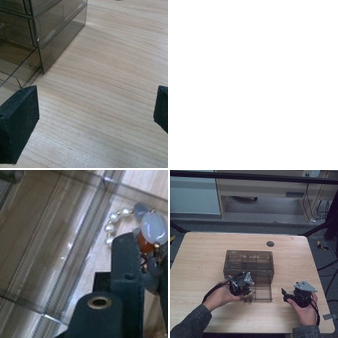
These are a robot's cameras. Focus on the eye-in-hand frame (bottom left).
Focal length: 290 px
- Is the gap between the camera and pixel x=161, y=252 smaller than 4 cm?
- No.
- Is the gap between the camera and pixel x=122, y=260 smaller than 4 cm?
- No.
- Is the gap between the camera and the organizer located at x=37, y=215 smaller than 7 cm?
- No.
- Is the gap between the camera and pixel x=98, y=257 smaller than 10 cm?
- No.
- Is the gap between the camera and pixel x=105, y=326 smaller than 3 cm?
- No.
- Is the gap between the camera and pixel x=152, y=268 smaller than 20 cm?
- Yes.
